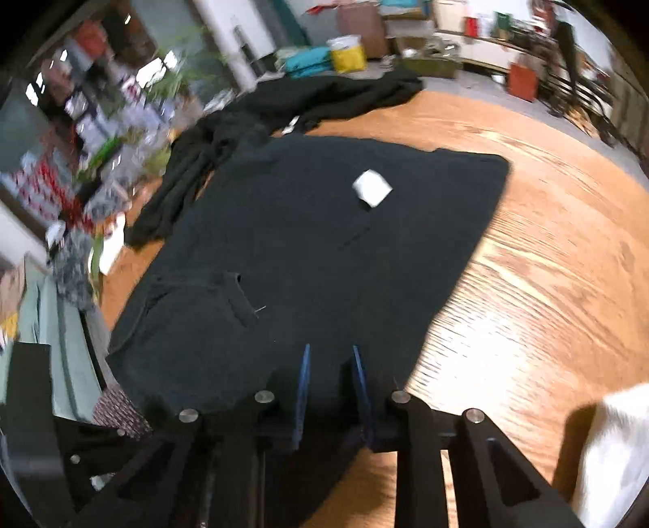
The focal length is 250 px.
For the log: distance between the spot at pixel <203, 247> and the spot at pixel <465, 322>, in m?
approx. 0.271 m

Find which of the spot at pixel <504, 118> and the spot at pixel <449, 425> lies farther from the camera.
the spot at pixel <504, 118>

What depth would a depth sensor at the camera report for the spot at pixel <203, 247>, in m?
approx. 0.256 m

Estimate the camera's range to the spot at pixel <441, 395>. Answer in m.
approx. 0.154 m

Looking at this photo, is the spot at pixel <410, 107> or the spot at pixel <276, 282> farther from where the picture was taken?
the spot at pixel <410, 107>

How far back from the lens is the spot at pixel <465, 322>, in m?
approx. 0.174 m

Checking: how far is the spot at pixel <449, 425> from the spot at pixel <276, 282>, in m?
approx. 0.175 m

